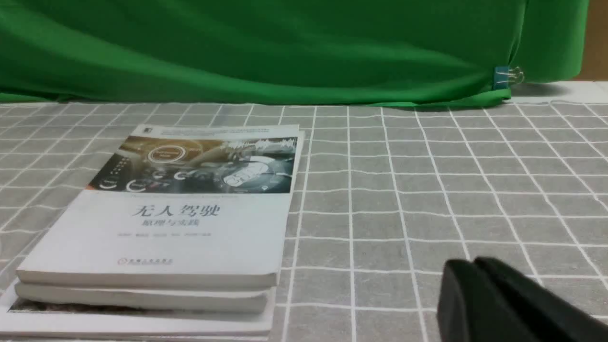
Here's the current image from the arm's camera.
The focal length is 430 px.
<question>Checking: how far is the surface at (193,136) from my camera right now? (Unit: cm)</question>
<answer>about 50.6 centimeters</answer>
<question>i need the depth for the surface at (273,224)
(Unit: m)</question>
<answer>about 0.361 meters</answer>
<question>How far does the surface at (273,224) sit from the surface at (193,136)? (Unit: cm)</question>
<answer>about 19.7 centimeters</answer>
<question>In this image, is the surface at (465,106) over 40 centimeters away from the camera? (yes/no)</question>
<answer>yes</answer>
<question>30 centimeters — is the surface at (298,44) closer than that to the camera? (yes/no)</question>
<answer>no</answer>
